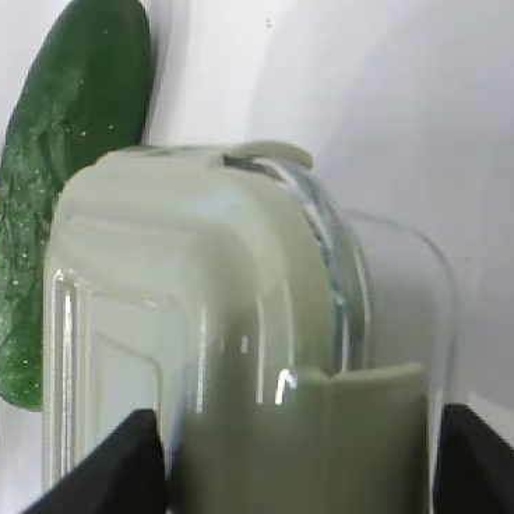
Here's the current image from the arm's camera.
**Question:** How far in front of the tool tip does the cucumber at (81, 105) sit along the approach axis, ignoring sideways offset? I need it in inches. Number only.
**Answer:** 5.8

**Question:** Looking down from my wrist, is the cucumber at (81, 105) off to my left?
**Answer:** Yes

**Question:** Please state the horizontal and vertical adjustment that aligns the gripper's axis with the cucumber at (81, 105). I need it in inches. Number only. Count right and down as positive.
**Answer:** (-2.8, -1.5)

